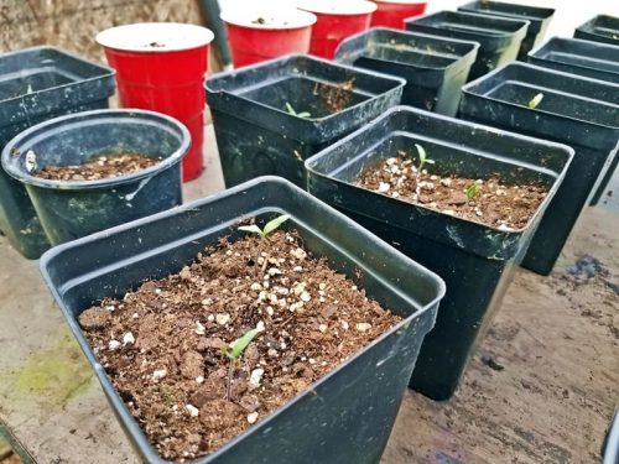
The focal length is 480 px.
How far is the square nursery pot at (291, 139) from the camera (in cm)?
35.5
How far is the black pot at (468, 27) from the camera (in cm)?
51.6
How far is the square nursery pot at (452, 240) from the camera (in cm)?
26.3
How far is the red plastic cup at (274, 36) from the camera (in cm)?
44.7
